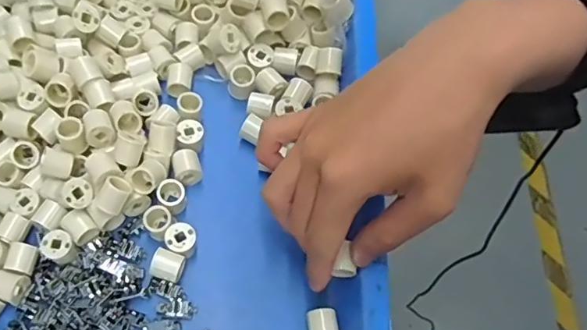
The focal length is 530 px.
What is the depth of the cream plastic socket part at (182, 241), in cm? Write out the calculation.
Opposite edges: (180, 221), (180, 255)
True span ~ 2.2 cm
Apparent span = 255 - 221 = 34 px
Depth = focal length * true span / apparent span = 530 * 2.2 / 34 = 34.3 cm
